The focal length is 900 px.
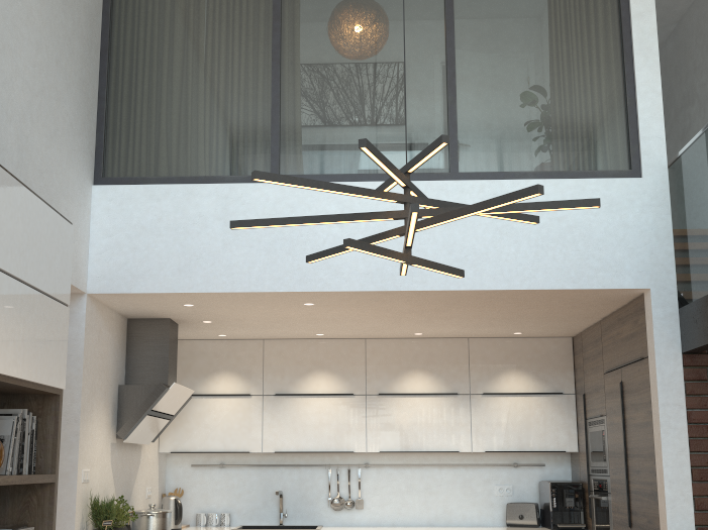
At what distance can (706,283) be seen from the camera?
5109 millimetres

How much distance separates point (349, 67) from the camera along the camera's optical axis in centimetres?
586

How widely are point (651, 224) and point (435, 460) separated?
3022mm

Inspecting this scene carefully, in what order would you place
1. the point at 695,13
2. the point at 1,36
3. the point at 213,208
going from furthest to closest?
the point at 695,13 > the point at 213,208 > the point at 1,36

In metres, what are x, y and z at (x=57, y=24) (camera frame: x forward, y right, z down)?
(5.06, -1.68, -1.36)

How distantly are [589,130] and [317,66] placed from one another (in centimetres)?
179

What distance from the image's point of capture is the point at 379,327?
6.94 metres

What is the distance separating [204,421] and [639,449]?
138 inches

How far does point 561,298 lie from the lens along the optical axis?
18.9 feet

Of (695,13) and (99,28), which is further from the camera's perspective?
(695,13)

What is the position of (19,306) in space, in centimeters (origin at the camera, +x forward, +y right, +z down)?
(355, -134, 17)

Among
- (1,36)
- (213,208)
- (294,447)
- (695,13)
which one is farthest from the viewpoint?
(695,13)

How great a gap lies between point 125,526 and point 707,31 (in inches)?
255

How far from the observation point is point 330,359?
24.5 feet

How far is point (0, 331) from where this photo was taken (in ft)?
11.0

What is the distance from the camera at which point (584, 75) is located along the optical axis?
582cm

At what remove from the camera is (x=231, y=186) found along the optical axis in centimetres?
565

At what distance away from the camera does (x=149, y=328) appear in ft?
21.1

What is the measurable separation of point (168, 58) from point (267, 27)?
68cm

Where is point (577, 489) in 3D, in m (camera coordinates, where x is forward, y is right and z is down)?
(7.08, 1.77, 1.78)

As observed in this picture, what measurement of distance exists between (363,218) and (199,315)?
362 cm

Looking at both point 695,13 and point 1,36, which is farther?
point 695,13
